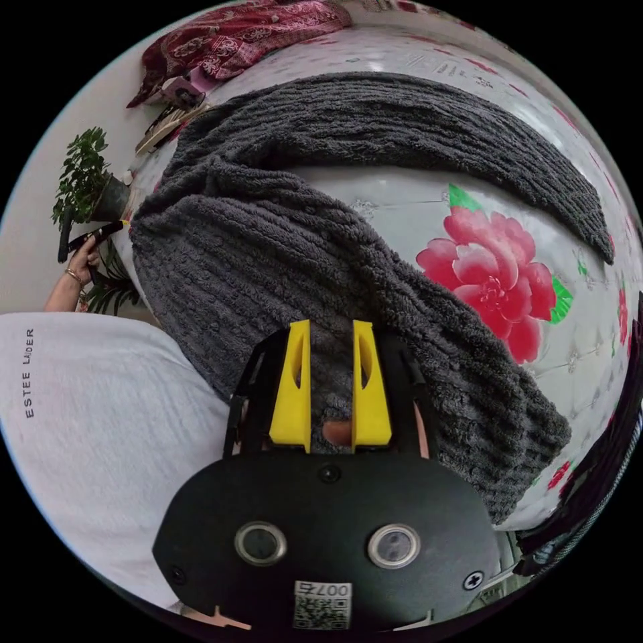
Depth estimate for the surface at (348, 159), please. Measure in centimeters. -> 16.7 centimeters.
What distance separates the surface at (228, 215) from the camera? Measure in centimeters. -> 19.1 centimeters.
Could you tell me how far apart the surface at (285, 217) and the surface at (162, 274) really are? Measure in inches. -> 9.8 inches.
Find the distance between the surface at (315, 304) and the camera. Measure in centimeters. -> 18.3 centimeters.
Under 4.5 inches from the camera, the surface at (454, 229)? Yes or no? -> No.
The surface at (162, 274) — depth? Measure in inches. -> 9.8 inches.
